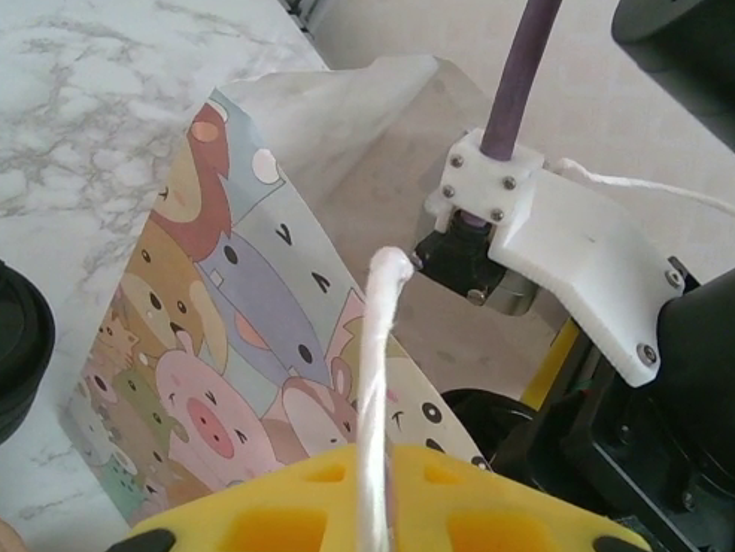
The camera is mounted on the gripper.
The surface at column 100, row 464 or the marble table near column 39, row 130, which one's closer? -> Closer: the surface at column 100, row 464
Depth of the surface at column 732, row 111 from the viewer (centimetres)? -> Estimated at 9.2 centimetres.
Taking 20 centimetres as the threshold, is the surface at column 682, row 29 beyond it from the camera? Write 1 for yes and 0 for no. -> 0
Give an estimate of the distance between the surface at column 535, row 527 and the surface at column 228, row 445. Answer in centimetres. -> Just about 17.4 centimetres.
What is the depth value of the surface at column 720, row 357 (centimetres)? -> That's 13.6 centimetres.
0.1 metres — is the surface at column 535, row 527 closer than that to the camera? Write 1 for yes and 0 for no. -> 1
